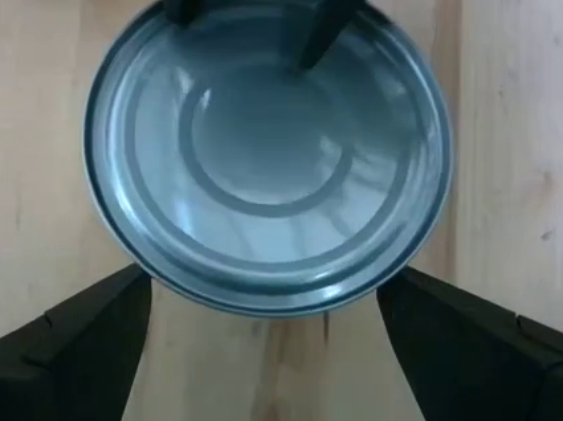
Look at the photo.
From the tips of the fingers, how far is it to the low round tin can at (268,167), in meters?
0.028 meters.
